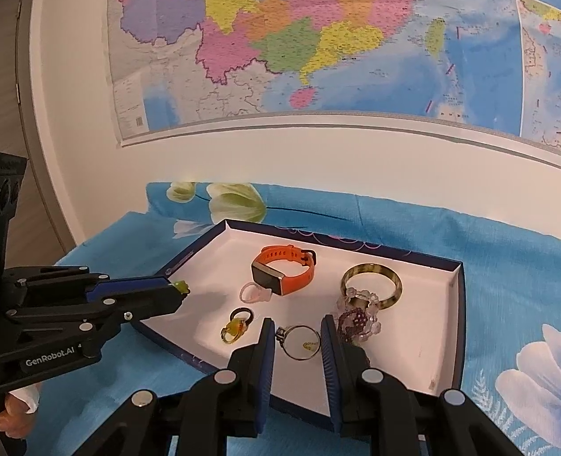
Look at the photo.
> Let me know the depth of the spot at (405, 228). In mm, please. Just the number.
315
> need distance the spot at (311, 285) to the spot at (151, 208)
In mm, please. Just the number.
461
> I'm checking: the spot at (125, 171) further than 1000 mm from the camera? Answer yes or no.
no
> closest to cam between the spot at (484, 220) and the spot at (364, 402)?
spot at (364, 402)
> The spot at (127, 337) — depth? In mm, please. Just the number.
235
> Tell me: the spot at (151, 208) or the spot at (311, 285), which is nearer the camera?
spot at (311, 285)
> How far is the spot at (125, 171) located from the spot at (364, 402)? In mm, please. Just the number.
745
